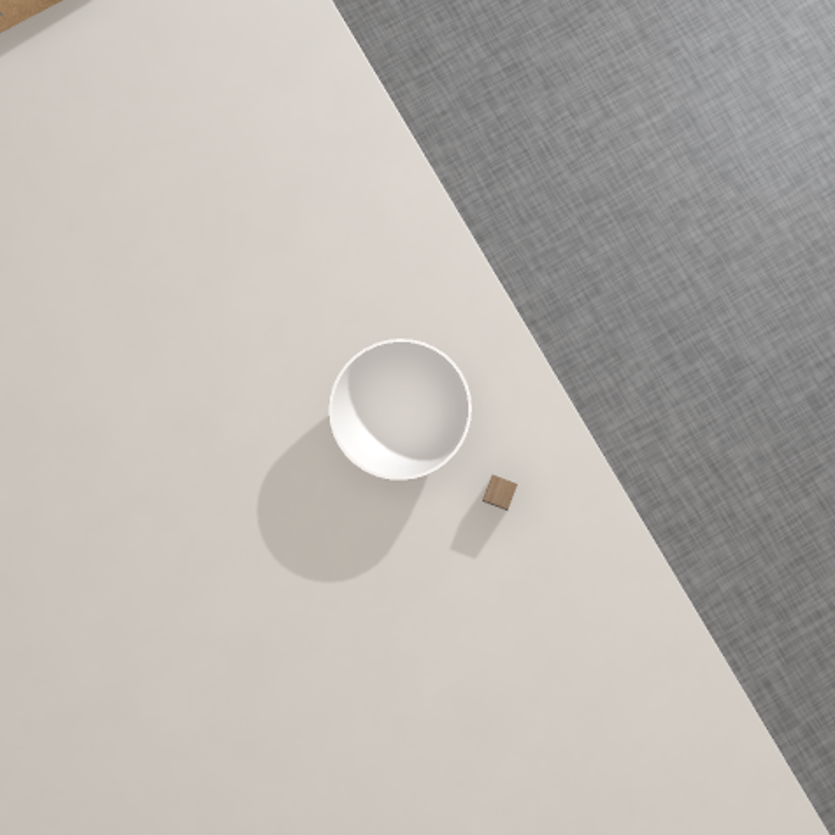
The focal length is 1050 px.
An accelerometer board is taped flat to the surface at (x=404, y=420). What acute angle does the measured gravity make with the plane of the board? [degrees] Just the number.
90
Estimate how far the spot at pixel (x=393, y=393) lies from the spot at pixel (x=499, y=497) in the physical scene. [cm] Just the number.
14.9
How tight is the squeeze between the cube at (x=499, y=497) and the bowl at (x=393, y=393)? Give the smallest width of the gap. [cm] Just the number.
4.3
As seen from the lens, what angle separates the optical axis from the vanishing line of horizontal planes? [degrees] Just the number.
81
